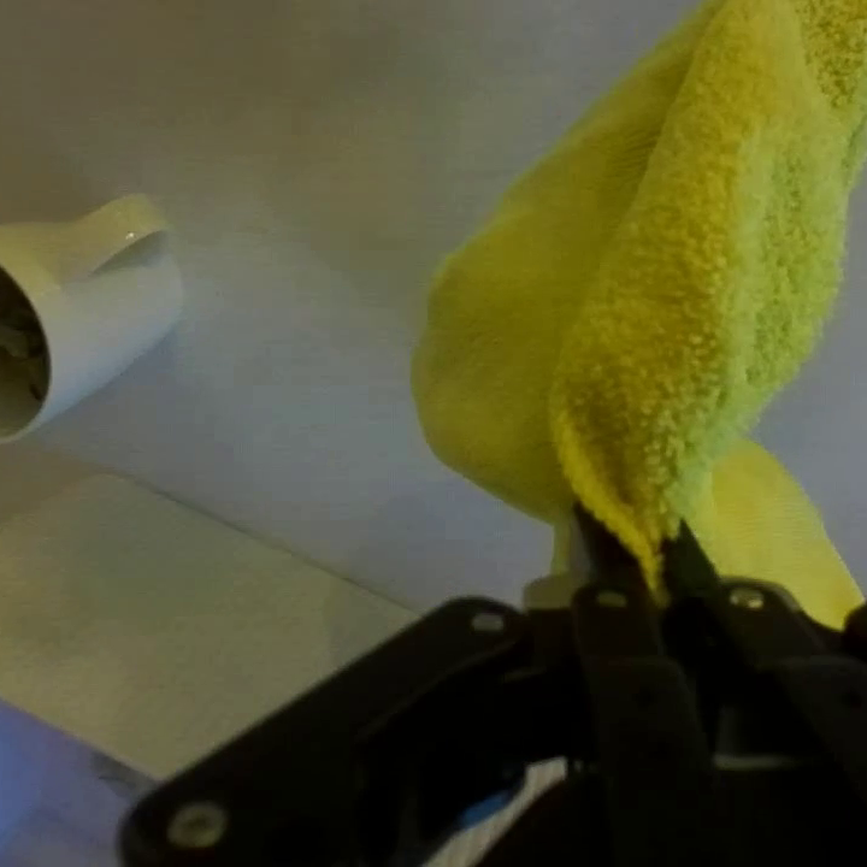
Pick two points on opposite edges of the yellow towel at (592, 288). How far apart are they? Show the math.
Actual span ~ 7.2 cm
Edges: (438, 276), (830, 308)
Span in the image = sqrt((830 - 438)**2 + (308 - 276)**2) = 393 px
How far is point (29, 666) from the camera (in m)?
0.329
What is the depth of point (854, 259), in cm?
34.2
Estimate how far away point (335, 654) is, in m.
0.399
